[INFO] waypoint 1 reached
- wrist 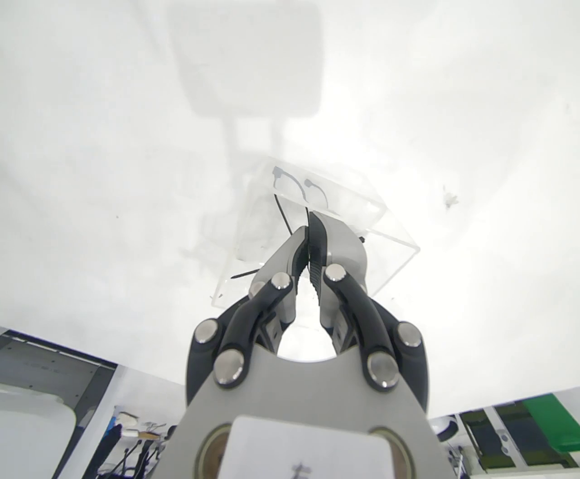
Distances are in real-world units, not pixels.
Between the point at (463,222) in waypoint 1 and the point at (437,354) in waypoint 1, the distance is 203 millimetres.
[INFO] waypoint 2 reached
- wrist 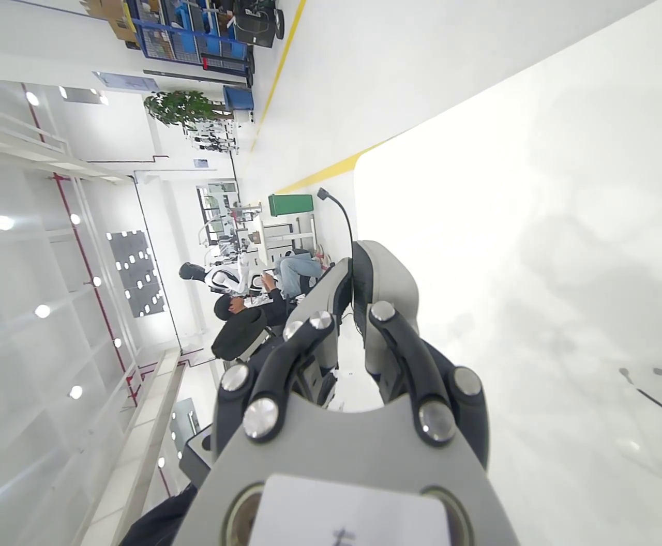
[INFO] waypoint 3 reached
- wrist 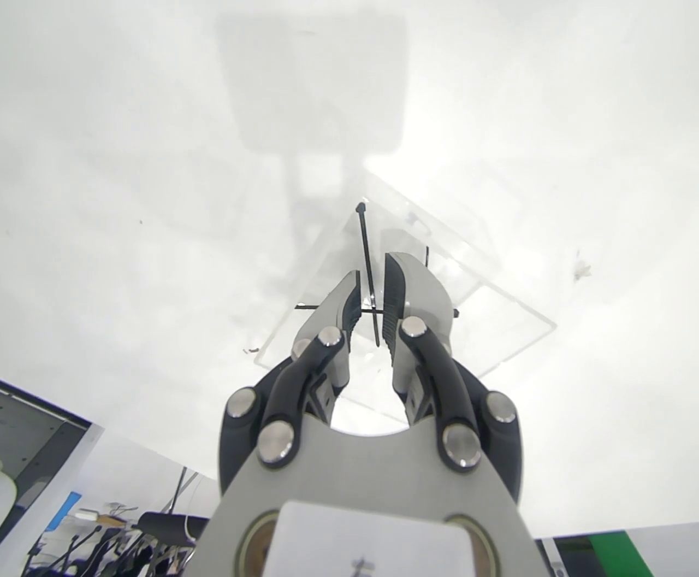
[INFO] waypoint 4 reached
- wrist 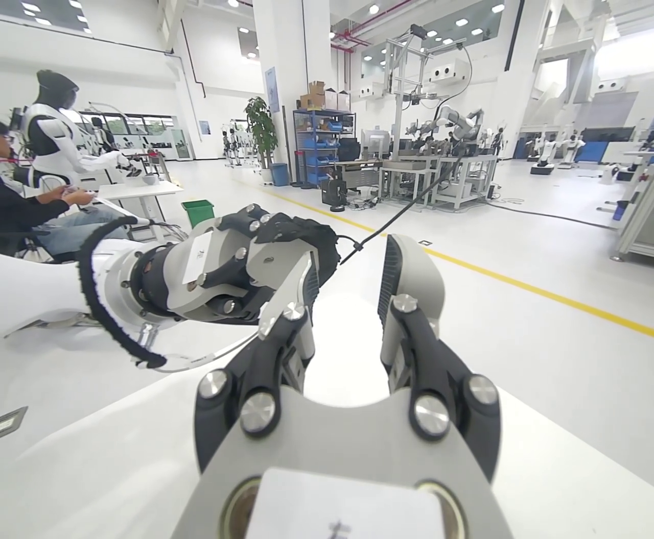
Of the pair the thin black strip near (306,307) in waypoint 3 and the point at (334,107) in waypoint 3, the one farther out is the thin black strip near (306,307) in waypoint 3.
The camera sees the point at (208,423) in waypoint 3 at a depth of 223 millimetres.
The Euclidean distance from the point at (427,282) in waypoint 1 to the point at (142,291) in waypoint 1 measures 258 millimetres.
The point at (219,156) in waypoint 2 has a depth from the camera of 5570 millimetres.
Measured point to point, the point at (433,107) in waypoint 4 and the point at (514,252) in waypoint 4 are 3101 millimetres apart.
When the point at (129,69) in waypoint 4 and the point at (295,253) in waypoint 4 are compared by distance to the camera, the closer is the point at (295,253) in waypoint 4.
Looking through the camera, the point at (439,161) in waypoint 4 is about 3678 millimetres away.
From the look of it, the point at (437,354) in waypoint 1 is 254 millimetres from the camera.
